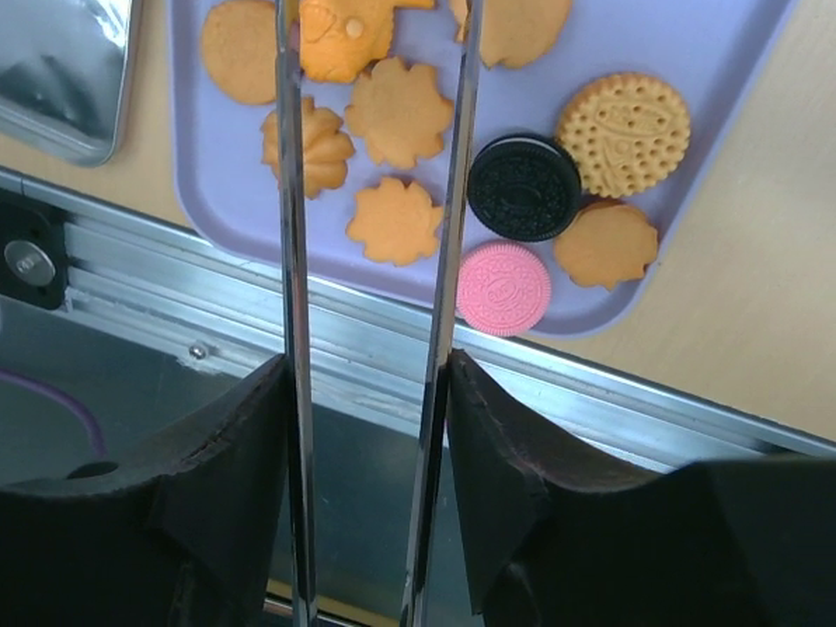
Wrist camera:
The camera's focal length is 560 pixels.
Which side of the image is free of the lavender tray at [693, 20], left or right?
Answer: Left.
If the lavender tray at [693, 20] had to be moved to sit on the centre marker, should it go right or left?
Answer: Left.
